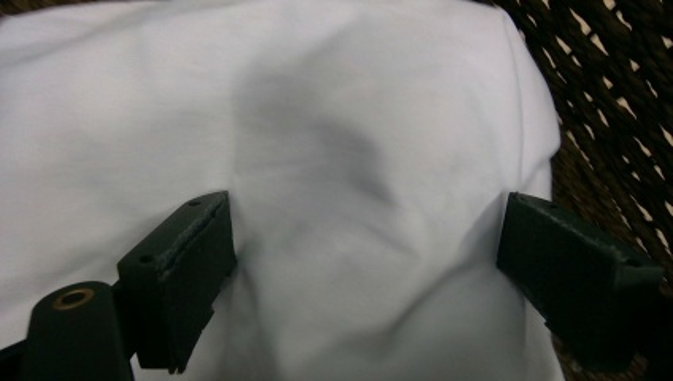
Q1. i need the depth for the surface at [573, 65]
[A] 6.5 cm
[B] 9.6 cm
[C] 21.2 cm
[D] 14.3 cm
A1. D

Q2. Looking at this photo, what's the depth of the surface at [634, 156]?
[A] 26.7 cm
[B] 6.8 cm
[C] 13.5 cm
[D] 52.8 cm
A2. C

Q3. Quick one: depth of the surface at [645, 56]?
[A] 25.9 cm
[B] 11.9 cm
[C] 5.5 cm
[D] 56.4 cm
A3. B

